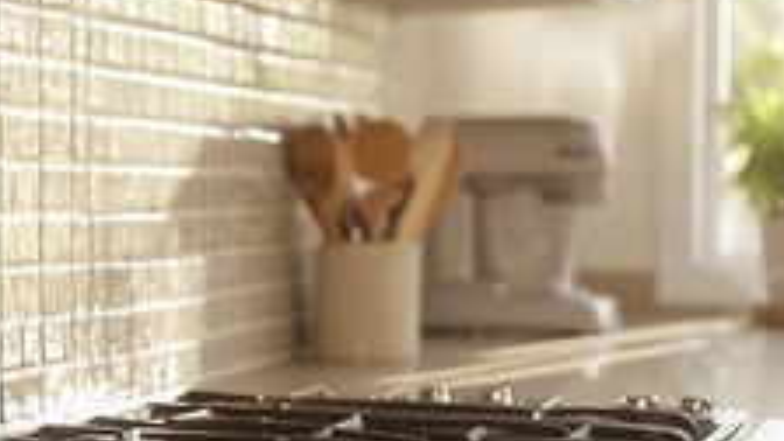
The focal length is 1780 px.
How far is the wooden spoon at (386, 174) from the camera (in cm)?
205.3
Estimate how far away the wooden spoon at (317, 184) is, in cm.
203.5
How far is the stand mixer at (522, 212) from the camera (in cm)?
236.3
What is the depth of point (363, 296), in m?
2.027
